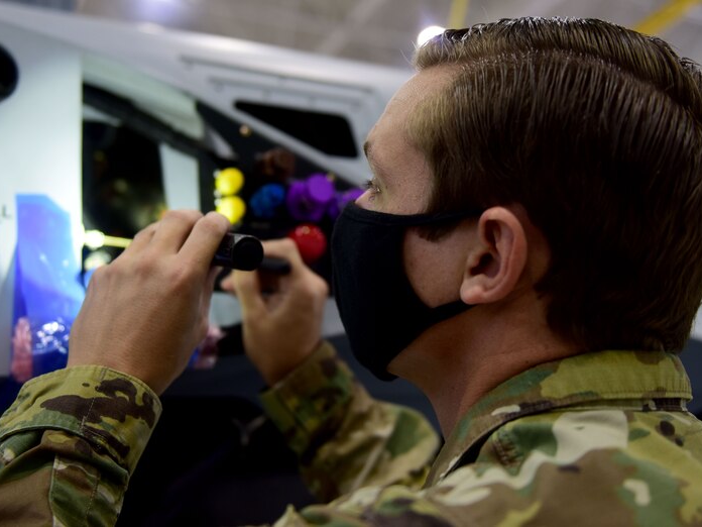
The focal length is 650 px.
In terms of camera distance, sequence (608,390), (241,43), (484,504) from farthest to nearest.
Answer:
(241,43) → (608,390) → (484,504)

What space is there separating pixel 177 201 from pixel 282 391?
1.10 ft

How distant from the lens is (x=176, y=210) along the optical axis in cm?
69

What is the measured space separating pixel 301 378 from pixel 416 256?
0.42 m

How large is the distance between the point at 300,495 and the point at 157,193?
57 cm

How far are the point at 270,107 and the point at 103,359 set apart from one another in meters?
0.78

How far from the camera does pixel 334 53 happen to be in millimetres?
5045

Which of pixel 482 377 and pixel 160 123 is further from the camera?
pixel 160 123

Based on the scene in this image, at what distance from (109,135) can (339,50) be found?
4.27 m

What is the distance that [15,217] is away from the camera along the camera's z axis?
787 millimetres

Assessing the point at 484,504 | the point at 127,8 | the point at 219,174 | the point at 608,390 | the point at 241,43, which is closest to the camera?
the point at 484,504

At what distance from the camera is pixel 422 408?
4.22 ft

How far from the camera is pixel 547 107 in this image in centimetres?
55

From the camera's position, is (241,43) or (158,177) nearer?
(158,177)

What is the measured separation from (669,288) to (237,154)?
676 mm

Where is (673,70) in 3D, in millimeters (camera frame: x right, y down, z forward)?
(291, -174, 595)

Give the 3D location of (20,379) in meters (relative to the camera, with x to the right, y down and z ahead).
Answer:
(-0.38, 0.13, 0.75)

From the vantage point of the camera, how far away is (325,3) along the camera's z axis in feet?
14.4

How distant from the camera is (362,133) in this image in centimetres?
131

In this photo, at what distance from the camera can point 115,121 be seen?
1.01m

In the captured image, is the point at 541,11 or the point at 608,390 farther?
the point at 541,11

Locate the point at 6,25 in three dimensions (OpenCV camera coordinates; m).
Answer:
(-0.45, -0.31, 0.85)

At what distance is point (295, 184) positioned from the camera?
1.00 meters
